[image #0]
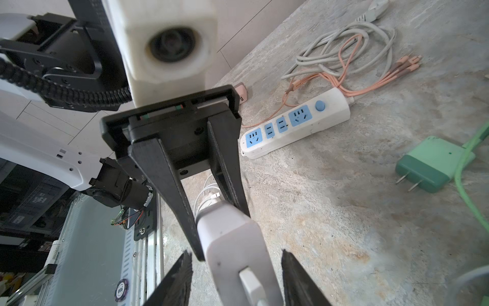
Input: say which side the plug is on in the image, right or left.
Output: Right.
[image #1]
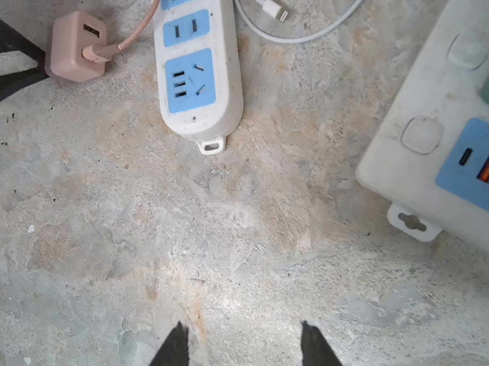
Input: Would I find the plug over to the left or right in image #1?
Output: Left.
